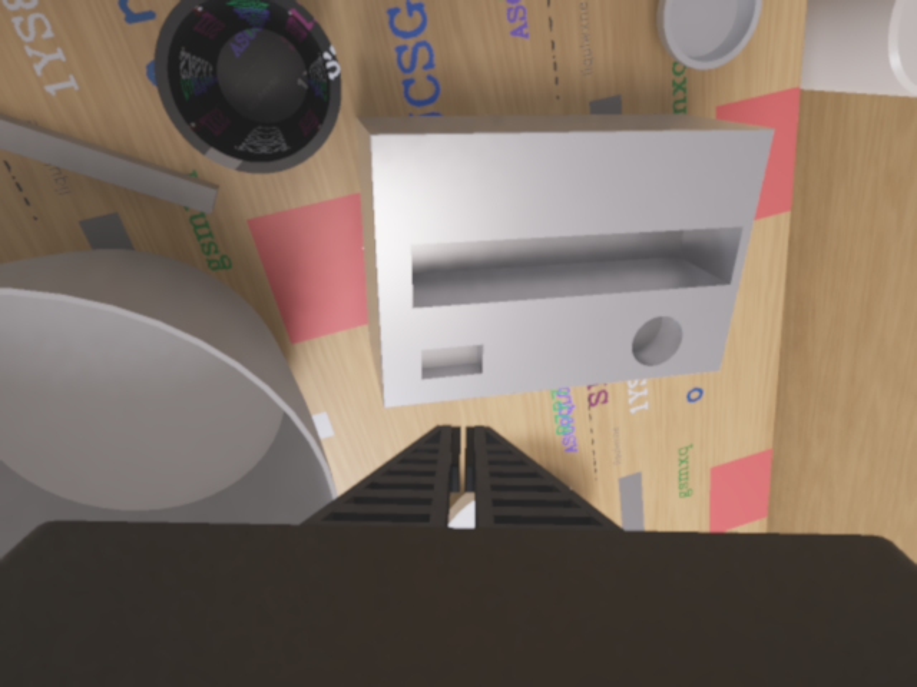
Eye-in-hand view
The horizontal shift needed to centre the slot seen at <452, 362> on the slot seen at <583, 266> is 3.1 inches.
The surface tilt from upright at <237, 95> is 90°.
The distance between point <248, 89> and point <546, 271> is 6.8 inches.
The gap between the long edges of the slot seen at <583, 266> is 1.2 inches.
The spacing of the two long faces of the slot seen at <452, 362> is 0.6 inches.
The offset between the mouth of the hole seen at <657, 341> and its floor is 0.8 inches.
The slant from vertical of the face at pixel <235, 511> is 13°.
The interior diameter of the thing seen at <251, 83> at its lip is 2.3 inches.
